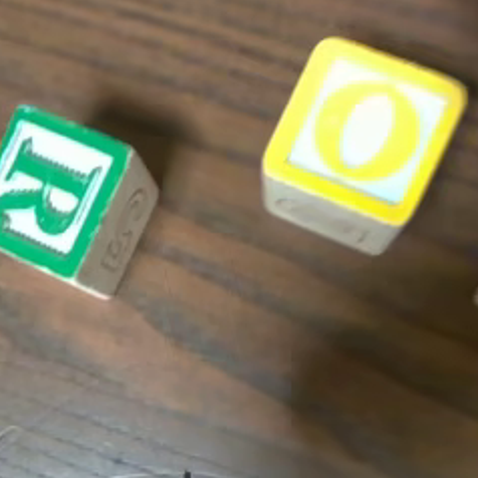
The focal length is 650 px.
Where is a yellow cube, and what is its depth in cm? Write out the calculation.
Location: (370, 119)
Endpoints: (286, 110), (430, 178)
Span in the image = √((430 − 286)² + (178 − 110)²) = 159 px
Actual span ≈ 2.9 cm
Depth = focal length × actual span / span in the image = 650 × 2.9 / 159 = 11.9 cm
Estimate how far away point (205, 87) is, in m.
0.159
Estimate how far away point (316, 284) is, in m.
0.151
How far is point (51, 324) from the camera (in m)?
0.162
